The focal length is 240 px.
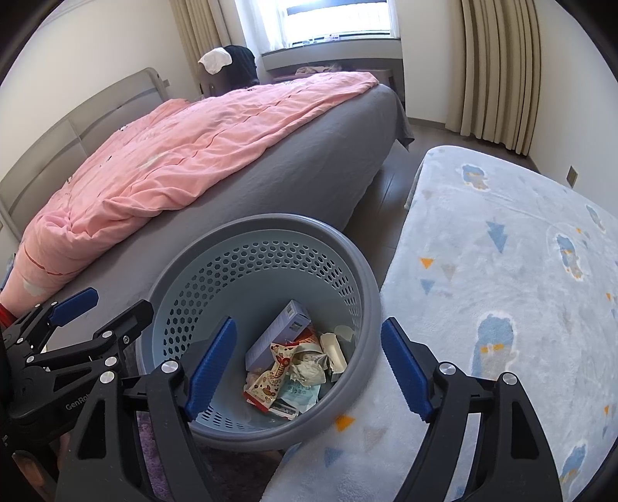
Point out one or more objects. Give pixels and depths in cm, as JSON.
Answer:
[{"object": "lilac box", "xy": [275, 331], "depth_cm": 37.6}, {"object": "pale blue patterned blanket", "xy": [502, 270], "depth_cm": 20.0}, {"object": "grey sheet", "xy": [309, 162], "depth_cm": 44.6}, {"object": "grey-blue perforated basket", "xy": [270, 222], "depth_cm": 29.4}]

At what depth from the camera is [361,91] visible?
2.145 ft

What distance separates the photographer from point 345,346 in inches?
15.10

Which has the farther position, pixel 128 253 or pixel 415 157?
pixel 415 157

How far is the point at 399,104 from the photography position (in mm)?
838

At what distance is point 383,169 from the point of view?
3.976ft

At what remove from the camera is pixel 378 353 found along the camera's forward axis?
0.178 meters

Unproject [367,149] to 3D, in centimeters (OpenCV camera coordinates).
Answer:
(17.7, -33.4, 66.0)

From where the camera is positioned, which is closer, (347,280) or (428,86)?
(347,280)

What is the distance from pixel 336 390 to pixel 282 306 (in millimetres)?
270

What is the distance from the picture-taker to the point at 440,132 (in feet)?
4.739

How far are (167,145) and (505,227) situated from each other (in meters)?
0.643

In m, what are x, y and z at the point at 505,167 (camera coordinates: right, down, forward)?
(0.388, -0.181, 0.326)

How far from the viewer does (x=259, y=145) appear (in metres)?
0.398

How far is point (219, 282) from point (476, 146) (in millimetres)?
1802

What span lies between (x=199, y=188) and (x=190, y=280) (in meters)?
0.143

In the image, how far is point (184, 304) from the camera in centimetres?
28.8
